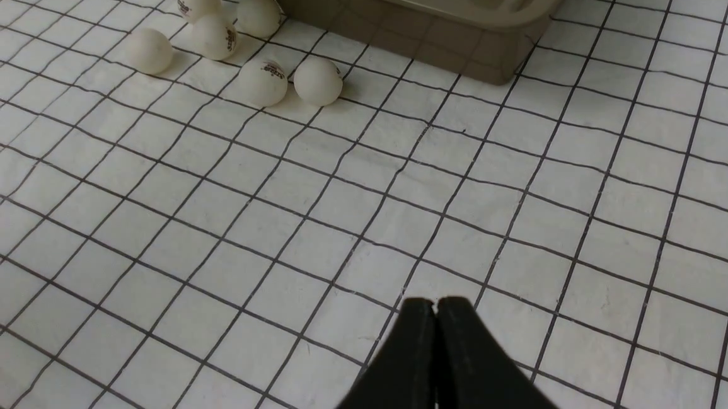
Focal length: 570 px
the ball at <149, 51> width (real) - 4 centimetres
the ball at <149, 51> range from camera - 54 centimetres
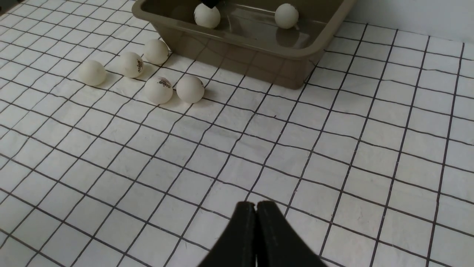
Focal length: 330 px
the ball at <190, 86> range from camera - 49 centimetres
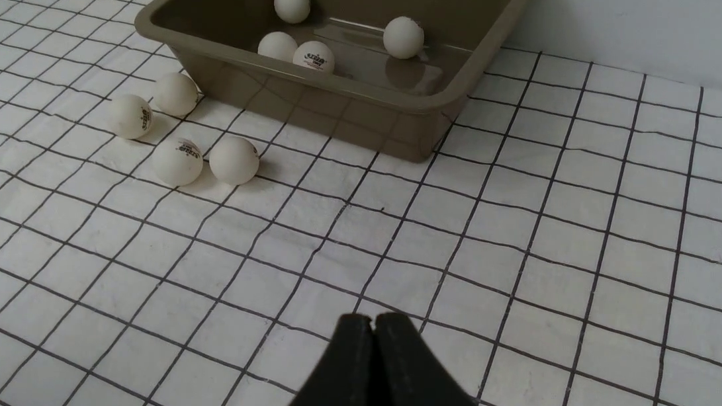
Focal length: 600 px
the ball at <402, 32> range from camera - 59 centimetres
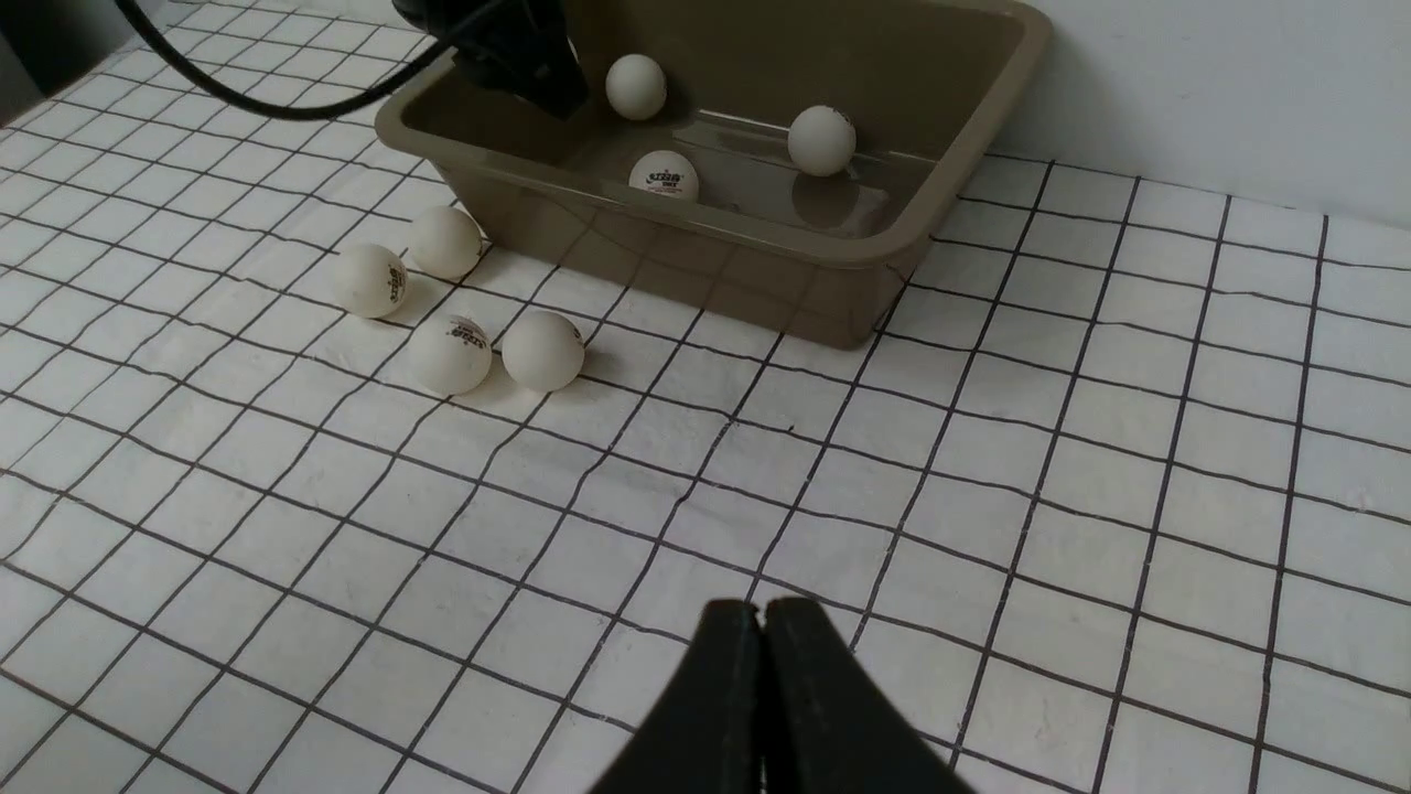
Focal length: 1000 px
the ball at <541, 345> range from camera - 50 centimetres
